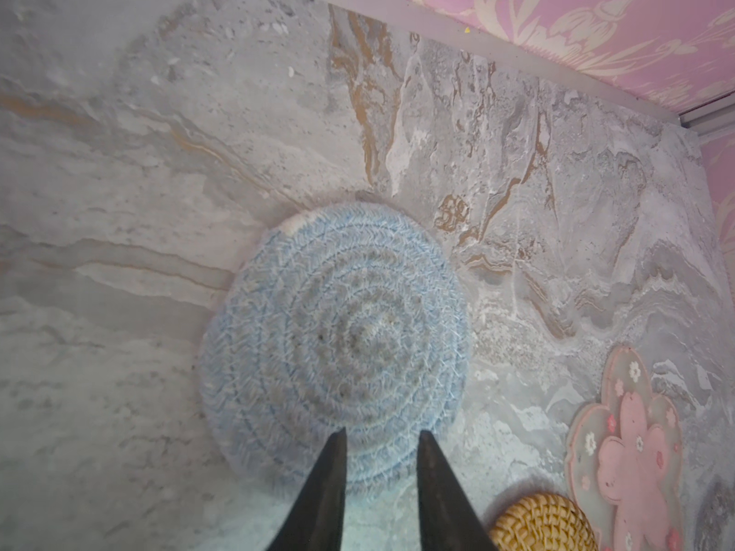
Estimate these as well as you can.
(1) Find the distance between the blue coaster seen at (x=336, y=328) and the camera. I need it in inches. Digits only.
Solution: 4.5
(2) From the camera's point of view, how much farther is the surface at (x=484, y=155) than the surface at (x=309, y=488) (inches)? Digits only.
Solution: 3.9
(3) From the camera, how far is the surface at (x=336, y=335) (inches)? Digits only.
Solution: 4.5
(4) Please report the distance between the lens and the surface at (x=549, y=328). I need it in inches. Digits only.
Solution: 7.1
(5) The blue coaster seen at (x=336, y=328) to the surface at (x=370, y=105), how far (inches)? Digits only.
Solution: 3.7
(6) If you measured from the camera, would the surface at (x=370, y=105) or the surface at (x=93, y=373) be closer?
Solution: surface at (x=93, y=373)
